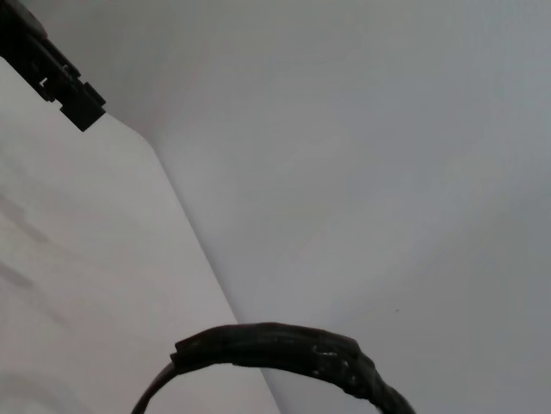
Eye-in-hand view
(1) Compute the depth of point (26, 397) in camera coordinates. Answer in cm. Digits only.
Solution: 29.6
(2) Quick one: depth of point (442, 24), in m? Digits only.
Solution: 0.575
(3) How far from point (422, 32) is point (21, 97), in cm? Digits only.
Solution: 43.9
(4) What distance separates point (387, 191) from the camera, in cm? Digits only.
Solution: 54.9
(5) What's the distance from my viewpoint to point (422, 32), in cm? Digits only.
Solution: 58.6
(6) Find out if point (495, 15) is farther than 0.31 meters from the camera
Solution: Yes.
